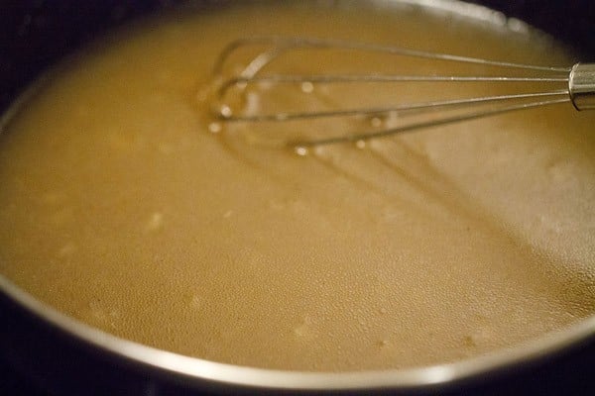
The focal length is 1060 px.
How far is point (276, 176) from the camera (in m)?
0.393
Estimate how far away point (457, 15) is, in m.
0.487
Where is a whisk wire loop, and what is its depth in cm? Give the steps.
Position in the image: (503, 102)
Edges: (220, 81), (592, 93)
Size in the image = √((592 - 220)² + (93 - 81)²) = 372 px
True size ≈ 14.0 cm
Distance = focal length · true size / size in the image = 1060 · 14.0 / 372 = 39.9 cm
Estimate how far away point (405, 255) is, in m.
0.362
